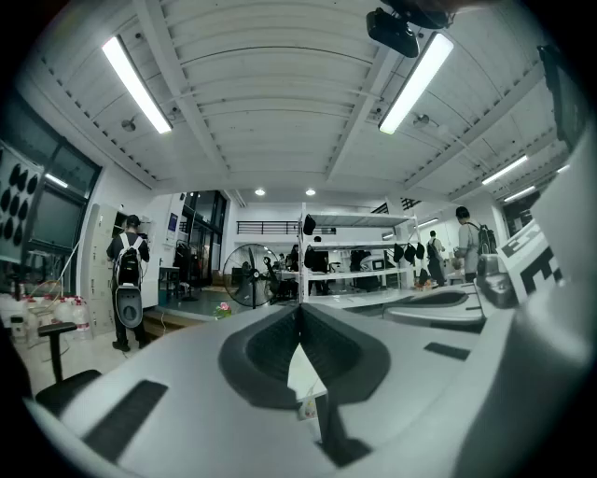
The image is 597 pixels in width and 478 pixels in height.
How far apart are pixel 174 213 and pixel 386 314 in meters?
4.521

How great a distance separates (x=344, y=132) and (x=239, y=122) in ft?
4.605

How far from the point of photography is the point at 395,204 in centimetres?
266.5

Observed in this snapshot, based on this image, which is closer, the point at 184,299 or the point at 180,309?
the point at 180,309

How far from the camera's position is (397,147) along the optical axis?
5.909ft

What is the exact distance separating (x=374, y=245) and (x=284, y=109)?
215.0 centimetres

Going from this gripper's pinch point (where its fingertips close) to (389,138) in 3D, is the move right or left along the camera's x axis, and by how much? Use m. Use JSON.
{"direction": "right", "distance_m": 1.386}

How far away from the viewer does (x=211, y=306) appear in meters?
2.509

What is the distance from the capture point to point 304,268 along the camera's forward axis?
1.683 m

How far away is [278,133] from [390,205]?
8.593ft

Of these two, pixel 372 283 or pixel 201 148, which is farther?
pixel 372 283

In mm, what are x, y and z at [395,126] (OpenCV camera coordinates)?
(1075, -1211, 1140)

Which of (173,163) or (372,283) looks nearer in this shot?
(173,163)

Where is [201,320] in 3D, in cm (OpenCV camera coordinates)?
(-160.3, 142.5, 187.4)

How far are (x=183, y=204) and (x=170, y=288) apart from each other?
7.610 ft

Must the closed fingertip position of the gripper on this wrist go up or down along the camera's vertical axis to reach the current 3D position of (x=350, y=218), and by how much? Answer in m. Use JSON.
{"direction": "up", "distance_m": 0.311}

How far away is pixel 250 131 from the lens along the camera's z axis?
5.276 feet

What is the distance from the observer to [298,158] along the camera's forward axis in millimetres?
2204

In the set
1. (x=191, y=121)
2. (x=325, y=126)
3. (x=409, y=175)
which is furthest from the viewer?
(x=409, y=175)

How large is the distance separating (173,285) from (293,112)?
14.732 ft

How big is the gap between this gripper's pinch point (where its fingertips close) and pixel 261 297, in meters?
1.811

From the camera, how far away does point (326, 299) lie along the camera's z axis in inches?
76.71

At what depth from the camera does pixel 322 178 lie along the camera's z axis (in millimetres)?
2617

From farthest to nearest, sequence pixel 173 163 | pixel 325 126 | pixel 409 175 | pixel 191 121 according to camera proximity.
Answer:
pixel 409 175, pixel 173 163, pixel 325 126, pixel 191 121

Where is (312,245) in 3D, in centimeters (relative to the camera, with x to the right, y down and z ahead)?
(18.7, 11.9, 174.7)

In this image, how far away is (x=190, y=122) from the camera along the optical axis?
1.144 m

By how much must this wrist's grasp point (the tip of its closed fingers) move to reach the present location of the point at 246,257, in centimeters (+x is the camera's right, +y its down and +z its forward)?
(-66.2, 22.3, 161.7)
